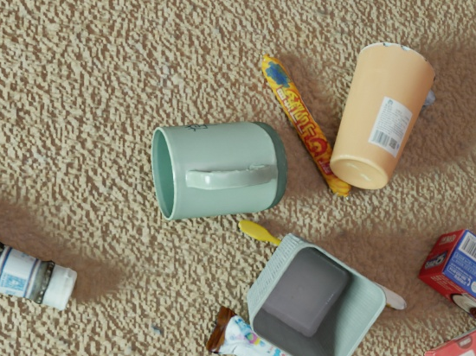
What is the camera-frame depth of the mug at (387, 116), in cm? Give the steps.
Edge pixels: (402, 45), (355, 187)
Physical size across the view ≈ 14.3 cm
Size in the image = √((402 - 355)² + (187 - 45)²) = 150 px
Focal length ≈ 790 px
Depth = focal length × physical size / size in the image = 790 × 14.3 / 150 = 75.3 cm
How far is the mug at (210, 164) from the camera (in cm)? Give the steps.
Edge pixels: (152, 170), (287, 170)
Physical size across the view ≈ 11.8 cm
Size in the image = 287 - 152 = 135 px
Depth = focal length × physical size / size in the image = 790 × 11.8 / 135 = 69.1 cm
